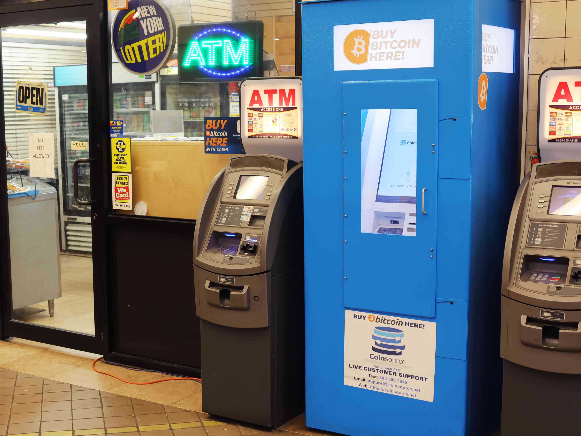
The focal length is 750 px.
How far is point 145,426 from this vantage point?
3977mm

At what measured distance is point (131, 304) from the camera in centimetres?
497

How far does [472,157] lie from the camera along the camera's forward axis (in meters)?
3.40

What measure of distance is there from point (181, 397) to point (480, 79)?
246cm

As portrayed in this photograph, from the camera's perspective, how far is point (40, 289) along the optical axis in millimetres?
5646

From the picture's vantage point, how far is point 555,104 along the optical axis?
3.40 meters

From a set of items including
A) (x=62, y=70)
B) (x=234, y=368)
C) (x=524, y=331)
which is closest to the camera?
(x=524, y=331)

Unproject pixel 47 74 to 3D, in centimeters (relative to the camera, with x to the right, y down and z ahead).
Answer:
(-171, -102, 519)

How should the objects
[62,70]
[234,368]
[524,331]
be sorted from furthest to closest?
[62,70] > [234,368] > [524,331]

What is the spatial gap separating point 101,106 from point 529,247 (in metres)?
2.90

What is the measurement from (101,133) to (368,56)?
208 centimetres

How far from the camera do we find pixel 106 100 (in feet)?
16.0

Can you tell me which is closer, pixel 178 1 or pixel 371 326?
pixel 371 326

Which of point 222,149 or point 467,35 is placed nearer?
point 467,35

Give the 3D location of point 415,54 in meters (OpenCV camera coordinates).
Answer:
(0.57, -0.75, 3.48)

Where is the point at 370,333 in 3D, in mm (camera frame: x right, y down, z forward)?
(393, 572, 3713)

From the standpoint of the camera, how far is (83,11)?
492 cm

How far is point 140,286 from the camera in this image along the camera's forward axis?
491cm

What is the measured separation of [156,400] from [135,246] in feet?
3.53

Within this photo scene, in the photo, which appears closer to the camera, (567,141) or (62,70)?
(567,141)

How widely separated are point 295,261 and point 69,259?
2.22 m

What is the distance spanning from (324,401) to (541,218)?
1.43 m

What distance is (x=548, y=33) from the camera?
12.1ft
